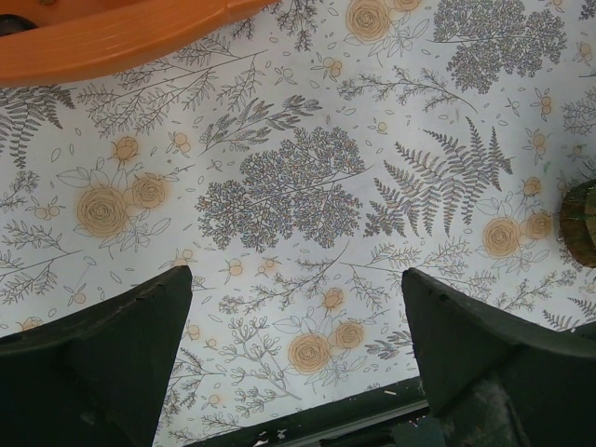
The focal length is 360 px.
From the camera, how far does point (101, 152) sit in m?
0.30

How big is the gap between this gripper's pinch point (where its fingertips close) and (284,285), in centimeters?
18.2

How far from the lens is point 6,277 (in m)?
0.30

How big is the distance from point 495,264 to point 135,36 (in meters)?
0.35

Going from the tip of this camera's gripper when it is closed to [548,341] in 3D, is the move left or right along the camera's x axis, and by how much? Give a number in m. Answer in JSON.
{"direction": "right", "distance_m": 0.052}

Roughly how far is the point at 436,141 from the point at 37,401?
336 millimetres

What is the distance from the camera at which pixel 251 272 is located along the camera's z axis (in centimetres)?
32.3

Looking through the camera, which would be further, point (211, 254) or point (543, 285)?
point (543, 285)

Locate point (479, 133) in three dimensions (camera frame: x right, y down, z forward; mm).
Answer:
(167, -87, 335)

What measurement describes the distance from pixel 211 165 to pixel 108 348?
24.0cm

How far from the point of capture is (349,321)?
1.112 feet

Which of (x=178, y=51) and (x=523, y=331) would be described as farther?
(x=178, y=51)

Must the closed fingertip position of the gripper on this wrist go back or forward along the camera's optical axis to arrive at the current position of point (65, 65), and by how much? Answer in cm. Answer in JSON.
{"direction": "forward", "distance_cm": 3.9}

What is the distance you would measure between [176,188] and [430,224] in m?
0.23

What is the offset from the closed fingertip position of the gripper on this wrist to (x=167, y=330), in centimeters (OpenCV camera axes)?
(-4.3, 1.6, -2.7)

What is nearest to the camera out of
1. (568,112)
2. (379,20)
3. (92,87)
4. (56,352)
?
(56,352)

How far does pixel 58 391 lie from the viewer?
2.67 inches

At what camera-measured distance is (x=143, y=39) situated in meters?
0.19

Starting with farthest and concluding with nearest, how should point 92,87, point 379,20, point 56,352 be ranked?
1. point 379,20
2. point 92,87
3. point 56,352

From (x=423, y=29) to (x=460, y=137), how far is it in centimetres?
10.1

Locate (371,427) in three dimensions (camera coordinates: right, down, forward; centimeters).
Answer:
(7.1, 20.0, 35.8)

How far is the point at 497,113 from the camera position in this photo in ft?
1.10

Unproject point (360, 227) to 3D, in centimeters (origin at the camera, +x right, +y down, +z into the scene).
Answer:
(5.6, 0.1, 33.0)

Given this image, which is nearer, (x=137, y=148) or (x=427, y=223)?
(x=137, y=148)

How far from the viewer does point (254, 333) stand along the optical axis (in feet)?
1.08

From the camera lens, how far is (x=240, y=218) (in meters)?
0.32

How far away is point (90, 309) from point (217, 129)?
0.772 ft
